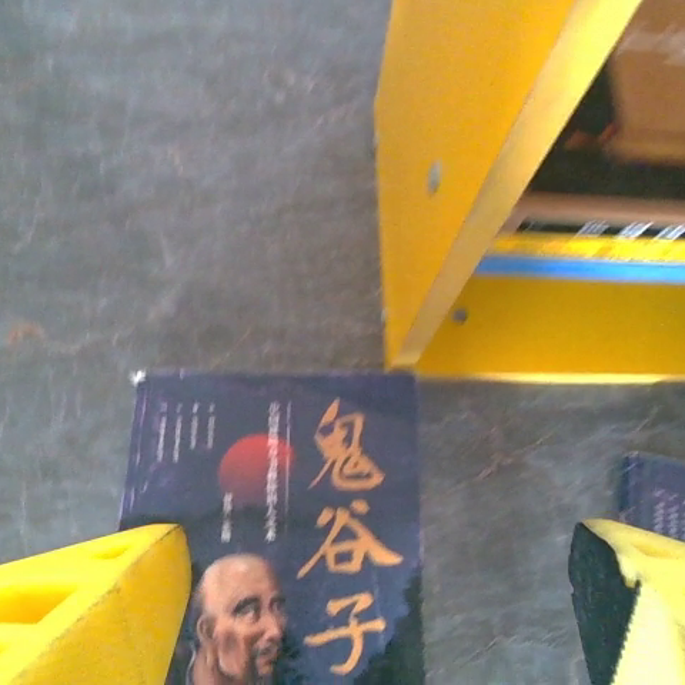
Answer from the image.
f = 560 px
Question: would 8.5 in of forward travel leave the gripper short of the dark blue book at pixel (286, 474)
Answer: No

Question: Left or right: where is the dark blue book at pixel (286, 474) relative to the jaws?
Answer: Left

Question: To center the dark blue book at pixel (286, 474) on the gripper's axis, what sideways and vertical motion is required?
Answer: 1.7 in to the left, 4.3 in down

